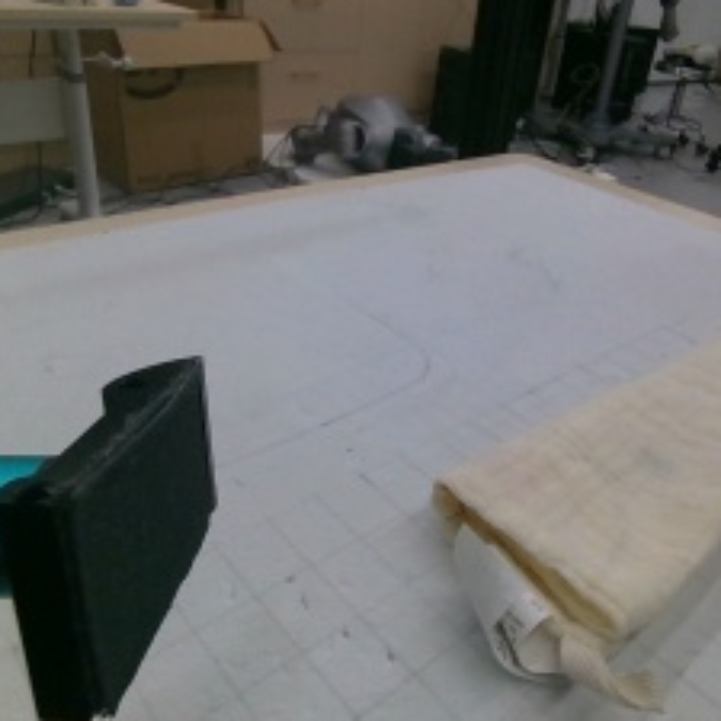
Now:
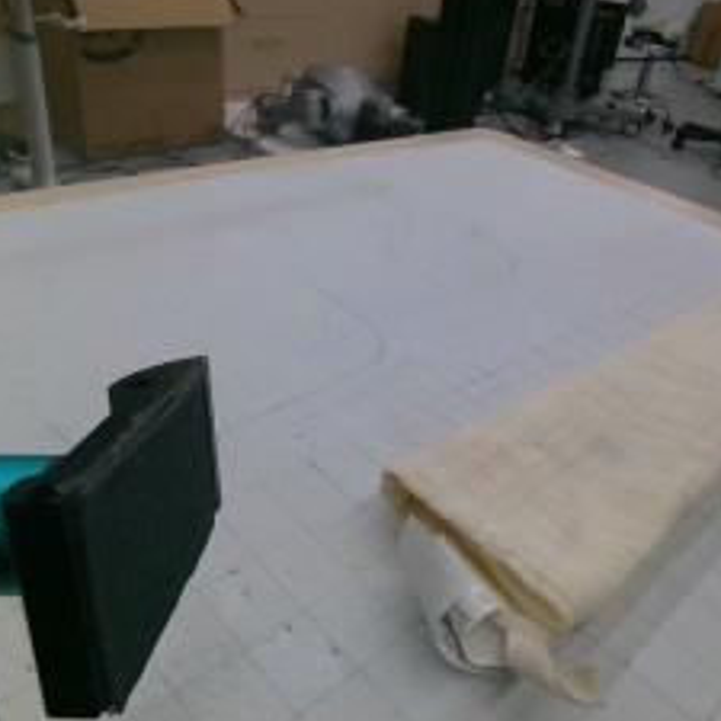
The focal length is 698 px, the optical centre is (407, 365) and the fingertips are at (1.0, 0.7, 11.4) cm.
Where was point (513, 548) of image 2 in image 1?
[564, 558]
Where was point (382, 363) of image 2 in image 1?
[429, 381]
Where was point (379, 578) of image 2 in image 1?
[433, 587]
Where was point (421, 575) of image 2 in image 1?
[474, 583]
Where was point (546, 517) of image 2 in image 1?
[596, 528]
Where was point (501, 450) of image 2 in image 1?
[549, 462]
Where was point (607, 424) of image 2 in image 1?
[653, 438]
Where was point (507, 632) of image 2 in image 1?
[561, 640]
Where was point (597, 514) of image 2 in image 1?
[647, 525]
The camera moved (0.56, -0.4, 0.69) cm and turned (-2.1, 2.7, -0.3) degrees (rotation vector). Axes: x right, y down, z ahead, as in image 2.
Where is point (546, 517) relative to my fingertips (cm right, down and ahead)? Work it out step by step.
In image 1: (596, 528)
Lens distortion: small
With the camera's turn undone = (596, 528) rotated by (2.1, -2.7, 0.3) degrees = (559, 500)
Shift in y = 500 - 517 = -17 px
Pixels from centre = 500 - 365 = 135 px
Depth = (focal length * move down - pixels from centre * move ahead) / shift = (698 * (-0.4) - 135 * 0.69) / (-17) = (-279.2 - 93.15) / (-17) = -372.35 / (-17) = 21.9 cm
Right of the camera = (x - centre x) * depth / focal length = (546 - 407) * 21.9 / 698 = 4.4 cm
Down from the camera = (y - centre y) * depth / focal length = (517 - 365) * 21.9 / 698 = 4.8 cm
Offset = (right, down, depth) - fingertips = (4.4, 4.8, 21.9) - (1.0, 0.7, 11.4) = (3.4, 4.1, 10.5) cm
Would closing now pinch that exact spot? no
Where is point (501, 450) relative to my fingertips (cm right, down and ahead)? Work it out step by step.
In image 1: (549, 462)
Lens distortion: small
With the camera's turn undone = (549, 462) rotated by (2.1, -2.7, 0.3) degrees = (514, 436)
Shift in y = 436 - 450 = -14 px
Pixels from centre = 436 - 365 = 71 px
Depth = (focal length * move down - pixels from centre * move ahead) / shift = (698 * (-0.4) - 71 * 0.69) / (-14) = (-279.2 - 48.99) / (-14) = -328.19 / (-14) = 23.4 cm
Right of the camera = (x - centre x) * depth / focal length = (501 - 407) * 23.4 / 698 = 3.2 cm
Down from the camera = (y - centre y) * depth / focal length = (450 - 365) * 23.4 / 698 = 2.8 cm
Offset = (right, down, depth) - fingertips = (3.2, 2.8, 23.4) - (1.0, 0.7, 11.4) = (2.2, 2.1, 12.0) cm
Would closing now pinch that exact spot? no
